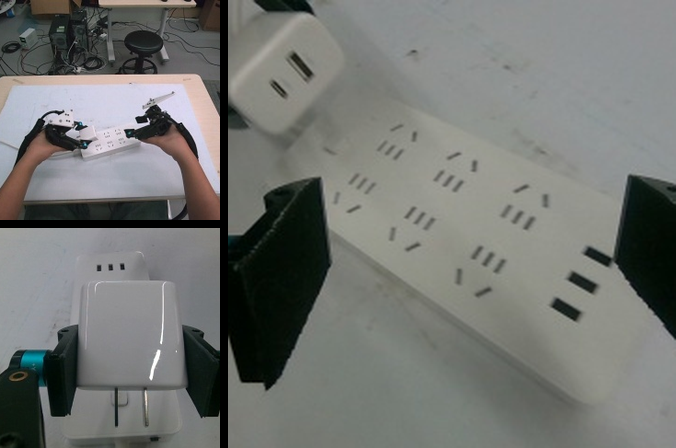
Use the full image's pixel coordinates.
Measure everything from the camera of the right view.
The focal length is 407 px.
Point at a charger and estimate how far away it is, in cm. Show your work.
Position in the image: (273, 72)
Endpoints: (235, 109), (323, 22)
Size in the image = sqrt((323 - 235)^2 + (109 - 22)^2) = 124 px
Physical size: about 5.7 cm
Distance from the camera = focal length * physical size / size in the image = 407 * 5.7 / 124 = 18.7 cm
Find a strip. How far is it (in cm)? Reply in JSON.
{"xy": [465, 231], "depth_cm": 19.6}
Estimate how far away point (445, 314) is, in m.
0.210
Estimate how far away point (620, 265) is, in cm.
11.5
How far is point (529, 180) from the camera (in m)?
0.202
